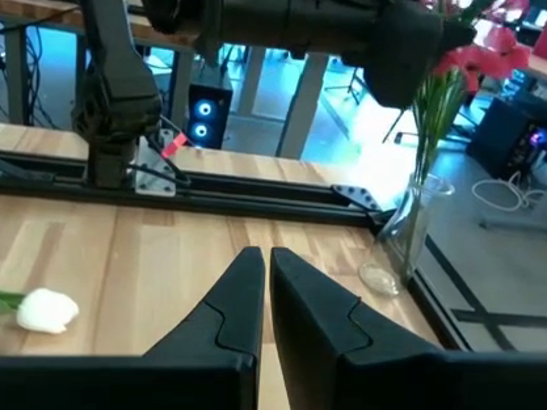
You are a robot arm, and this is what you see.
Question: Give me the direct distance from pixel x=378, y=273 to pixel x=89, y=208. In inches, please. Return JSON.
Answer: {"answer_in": 13.9}

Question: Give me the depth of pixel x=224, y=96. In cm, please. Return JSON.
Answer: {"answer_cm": 208.1}

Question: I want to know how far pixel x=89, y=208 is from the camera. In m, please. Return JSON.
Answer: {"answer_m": 0.499}

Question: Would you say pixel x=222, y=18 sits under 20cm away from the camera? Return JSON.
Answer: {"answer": false}

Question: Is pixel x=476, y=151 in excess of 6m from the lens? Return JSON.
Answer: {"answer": false}

